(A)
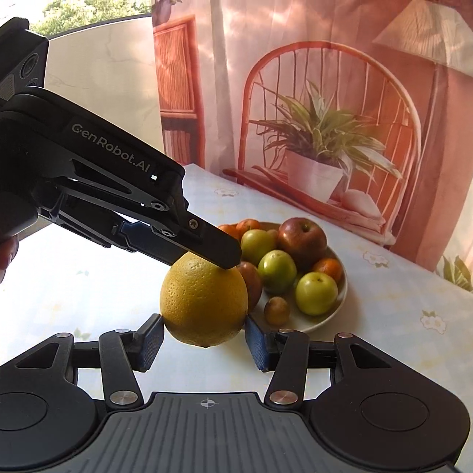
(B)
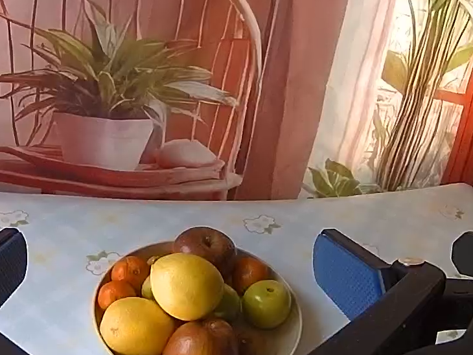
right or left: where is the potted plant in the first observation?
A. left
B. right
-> B
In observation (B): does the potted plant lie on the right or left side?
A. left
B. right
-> A
